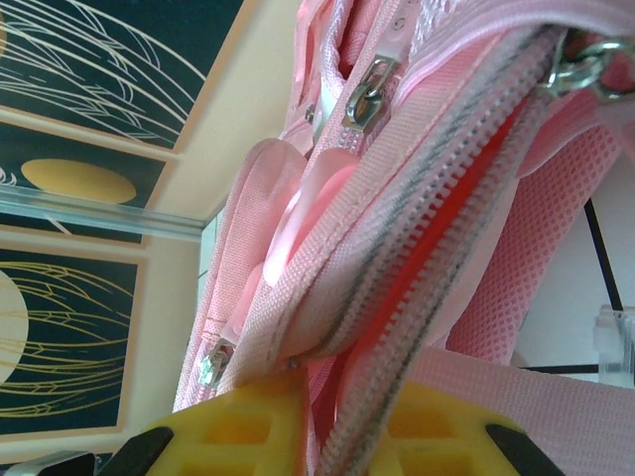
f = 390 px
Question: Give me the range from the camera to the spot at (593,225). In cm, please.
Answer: 18.5

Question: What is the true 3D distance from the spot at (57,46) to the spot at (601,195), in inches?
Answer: 19.9

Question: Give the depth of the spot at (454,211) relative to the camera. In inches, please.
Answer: 2.7

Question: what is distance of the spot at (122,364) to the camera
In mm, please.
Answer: 738

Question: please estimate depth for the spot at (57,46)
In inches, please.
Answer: 16.2

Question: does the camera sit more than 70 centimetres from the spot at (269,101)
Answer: No

